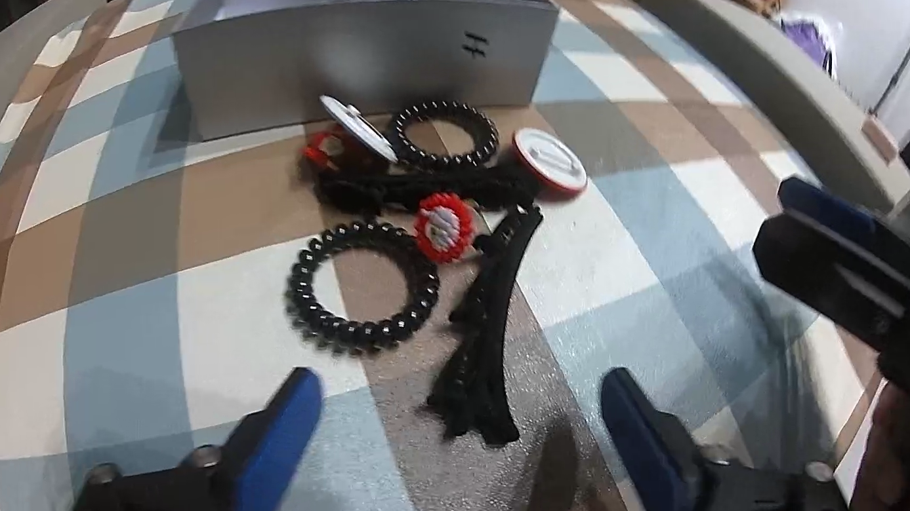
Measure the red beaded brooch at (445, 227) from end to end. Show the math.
Actual size ≈ 2.4 cm
Edges: (445, 193), (445, 264)
Size in pixels = 264 - 193 = 71 px
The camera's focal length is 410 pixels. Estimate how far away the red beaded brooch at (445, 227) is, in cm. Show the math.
Distance = focal length * actual size / size in pixels = 410 * 2.4 / 71 = 13.9 cm
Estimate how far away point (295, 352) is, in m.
0.124
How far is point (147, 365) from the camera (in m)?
0.109
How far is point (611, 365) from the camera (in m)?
0.138
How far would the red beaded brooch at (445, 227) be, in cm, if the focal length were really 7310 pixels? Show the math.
Distance = focal length * actual size / size in pixels = 7310 * 2.4 / 71 = 247.1 cm
